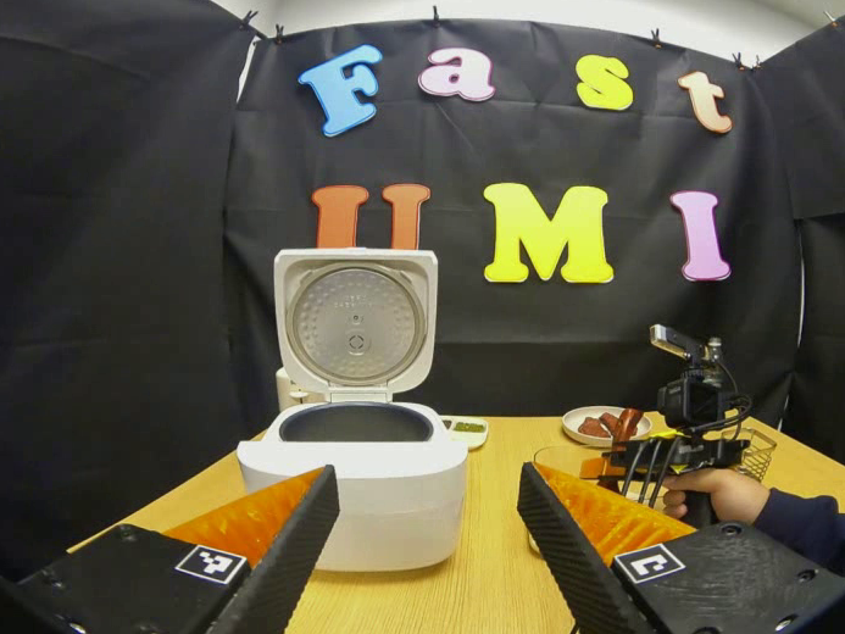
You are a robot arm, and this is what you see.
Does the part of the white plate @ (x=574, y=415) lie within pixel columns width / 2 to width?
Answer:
yes
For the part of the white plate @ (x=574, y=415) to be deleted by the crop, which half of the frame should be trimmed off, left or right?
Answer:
right
